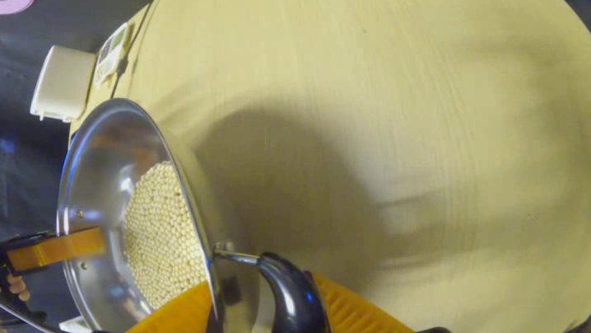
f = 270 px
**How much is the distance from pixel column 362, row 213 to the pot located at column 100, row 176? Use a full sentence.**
The vector from pixel column 362, row 213 to the pot located at column 100, row 176 has a length of 26.1 centimetres.

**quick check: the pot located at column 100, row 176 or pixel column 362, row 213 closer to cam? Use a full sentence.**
Of the pot located at column 100, row 176 and pixel column 362, row 213, nearest the camera position is pixel column 362, row 213.

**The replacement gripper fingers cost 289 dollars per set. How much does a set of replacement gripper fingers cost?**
A set of replacement gripper fingers costs 289 dollars.

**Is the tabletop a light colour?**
Yes, the tabletop is a pale yellowish tan.

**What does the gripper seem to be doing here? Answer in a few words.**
Tilting or moving a pot

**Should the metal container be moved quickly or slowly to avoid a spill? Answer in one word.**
Slowly

